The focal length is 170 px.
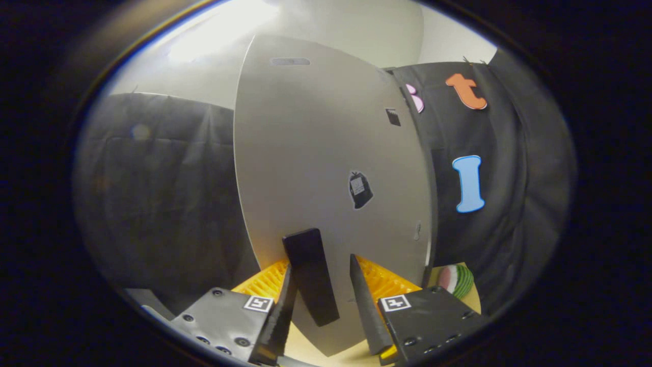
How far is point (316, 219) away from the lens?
0.156 m

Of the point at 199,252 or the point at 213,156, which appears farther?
the point at 213,156

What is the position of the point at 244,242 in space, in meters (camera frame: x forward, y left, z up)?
(0.865, 0.520, -0.364)

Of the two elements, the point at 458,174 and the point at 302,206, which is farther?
the point at 458,174

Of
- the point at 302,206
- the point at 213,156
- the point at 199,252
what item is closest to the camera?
the point at 302,206

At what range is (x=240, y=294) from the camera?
65mm

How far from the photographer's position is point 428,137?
2.213 feet

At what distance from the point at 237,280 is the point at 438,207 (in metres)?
1.224

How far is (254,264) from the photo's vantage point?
0.870m

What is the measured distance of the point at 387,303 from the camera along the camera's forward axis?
0.061 metres

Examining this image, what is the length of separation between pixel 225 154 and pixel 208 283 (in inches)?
34.64

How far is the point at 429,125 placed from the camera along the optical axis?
65.6 cm

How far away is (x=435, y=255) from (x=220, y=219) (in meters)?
1.250

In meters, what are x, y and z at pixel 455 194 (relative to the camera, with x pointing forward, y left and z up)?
(0.657, -0.616, -0.024)

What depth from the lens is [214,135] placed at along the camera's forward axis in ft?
2.562

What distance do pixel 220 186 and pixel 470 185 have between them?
1334mm

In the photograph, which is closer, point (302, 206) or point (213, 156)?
point (302, 206)

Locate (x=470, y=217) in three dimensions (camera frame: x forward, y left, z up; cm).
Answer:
(62.6, -72.2, -16.1)

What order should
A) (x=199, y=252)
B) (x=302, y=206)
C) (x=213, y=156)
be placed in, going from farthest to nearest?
(x=213, y=156), (x=199, y=252), (x=302, y=206)

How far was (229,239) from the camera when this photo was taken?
31.48 inches

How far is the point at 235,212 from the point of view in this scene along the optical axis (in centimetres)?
86.3

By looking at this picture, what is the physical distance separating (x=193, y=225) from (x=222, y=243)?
0.208 m

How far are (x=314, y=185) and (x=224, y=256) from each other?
0.937 meters
